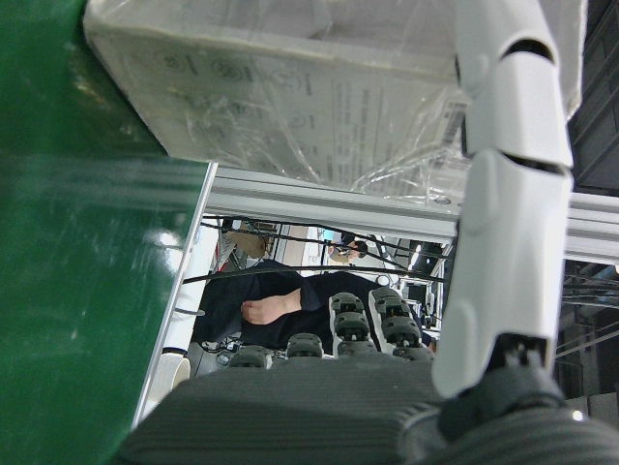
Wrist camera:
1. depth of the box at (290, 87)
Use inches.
About 5.4 inches.
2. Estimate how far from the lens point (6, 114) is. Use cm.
About 10.8 centimeters.
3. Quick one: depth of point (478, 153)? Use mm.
About 74 millimeters.
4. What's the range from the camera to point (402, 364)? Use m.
About 0.092 meters.
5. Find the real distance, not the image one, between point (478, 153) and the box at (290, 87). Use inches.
About 3.1 inches.
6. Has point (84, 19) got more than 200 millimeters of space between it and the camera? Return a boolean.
False
